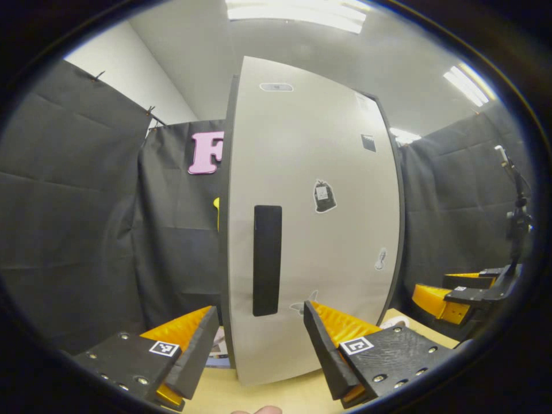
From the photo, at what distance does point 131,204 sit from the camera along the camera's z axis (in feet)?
2.665

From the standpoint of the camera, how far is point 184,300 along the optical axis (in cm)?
78.5

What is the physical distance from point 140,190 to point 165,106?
142.3 centimetres

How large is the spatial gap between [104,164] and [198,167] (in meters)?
0.570

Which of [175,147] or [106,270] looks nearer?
[106,270]

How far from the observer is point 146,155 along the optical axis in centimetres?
91.8

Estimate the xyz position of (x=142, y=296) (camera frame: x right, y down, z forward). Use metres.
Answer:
(-0.745, 0.589, 0.725)

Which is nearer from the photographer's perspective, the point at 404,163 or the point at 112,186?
the point at 112,186

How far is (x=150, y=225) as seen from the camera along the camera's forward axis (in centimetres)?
83.4

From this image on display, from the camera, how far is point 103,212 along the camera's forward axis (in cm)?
61.3

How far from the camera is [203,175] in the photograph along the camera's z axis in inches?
38.93

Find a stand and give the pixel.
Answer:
[517,218]

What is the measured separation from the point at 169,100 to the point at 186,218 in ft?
6.067

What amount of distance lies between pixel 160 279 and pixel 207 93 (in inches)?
102.70

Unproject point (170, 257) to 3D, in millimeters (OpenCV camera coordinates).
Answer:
(-551, 308, 822)

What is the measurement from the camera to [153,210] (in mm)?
852

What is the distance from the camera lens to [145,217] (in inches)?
33.05

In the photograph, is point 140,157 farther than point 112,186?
Yes
